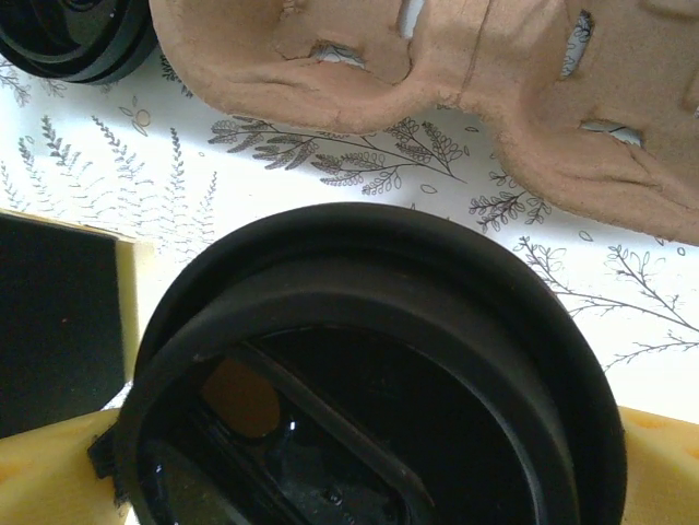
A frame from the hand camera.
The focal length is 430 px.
<question>If columns are counted from the image's right edge, is the brown pulp carrier seen at (524,98)'s column number minus the takeout coffee seen at (371,361)'s negative or positive?</question>
<answer>negative</answer>
<question>Which of the takeout coffee seen at (371,361) or the brown pulp carrier seen at (524,98) could be slid right, as the camera sees it, without getting any closer to the other?</question>
<answer>the brown pulp carrier</answer>
<question>With depth measured from the camera, does `depth(the takeout coffee seen at (371,361)) > depth(the brown pulp carrier seen at (524,98))` hold?</question>
<answer>no</answer>
